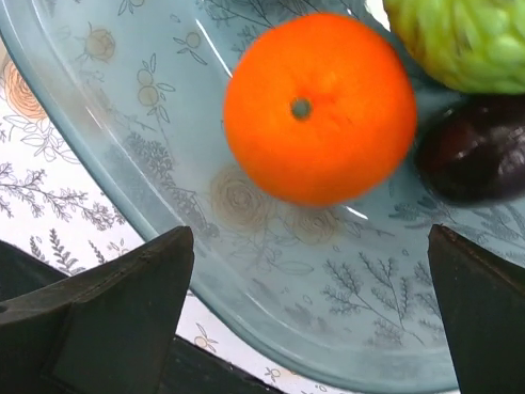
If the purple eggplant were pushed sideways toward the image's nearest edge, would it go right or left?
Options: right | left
right
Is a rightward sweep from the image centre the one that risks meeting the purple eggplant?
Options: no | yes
yes
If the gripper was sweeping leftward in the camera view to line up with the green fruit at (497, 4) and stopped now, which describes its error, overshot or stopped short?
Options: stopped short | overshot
overshot
